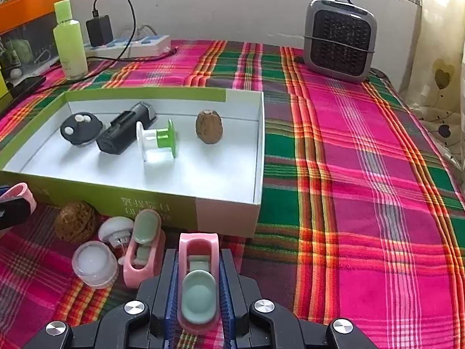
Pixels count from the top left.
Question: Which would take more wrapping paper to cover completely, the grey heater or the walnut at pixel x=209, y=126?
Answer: The grey heater

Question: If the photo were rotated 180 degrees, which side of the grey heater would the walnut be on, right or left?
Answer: Right

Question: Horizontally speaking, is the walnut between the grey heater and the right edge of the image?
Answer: No

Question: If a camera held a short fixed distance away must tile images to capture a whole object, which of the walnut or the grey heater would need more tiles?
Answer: The grey heater

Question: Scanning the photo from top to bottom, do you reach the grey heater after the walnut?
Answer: No

